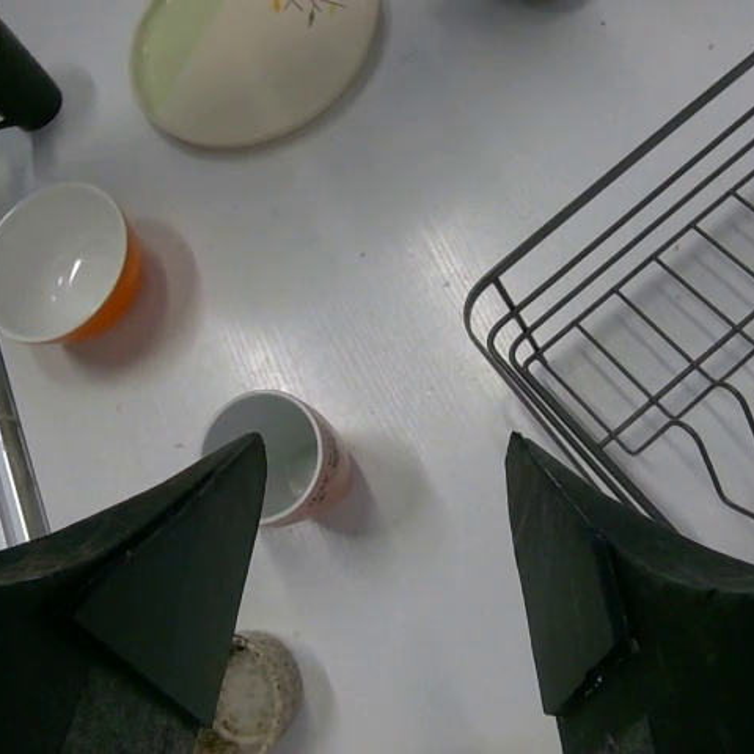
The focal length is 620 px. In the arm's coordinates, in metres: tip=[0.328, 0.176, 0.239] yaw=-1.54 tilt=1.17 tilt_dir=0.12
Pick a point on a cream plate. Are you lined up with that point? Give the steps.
Cream plate: pixel (226, 71)
Going straight down, the gripper lands at: (480, 511)
Gap right in the picture ≈ -0.188 m
Gap up in the picture ≈ 0.342 m
Picture right, in the arm's axes = (cos(yaw), sin(yaw)) = (cos(-1.54), sin(-1.54)) = (0.031, -1.000)
Picture up, in the arm's axes = (-sin(yaw), cos(yaw)) = (1.000, 0.031)
Move = gap right × picture right + gap up × picture up = -0.188 × (0.031, -1.000) + 0.342 × (1.000, 0.031) = (0.336, 0.199) m
Goal = tip + move = (0.328, 0.176) + (0.336, 0.199) = (0.664, 0.375) m
Distance to move = √(0.336² + 0.199²) = 0.391 m
Lined up (within 0.02 m)? 0.391 ≥ 0.02, so no
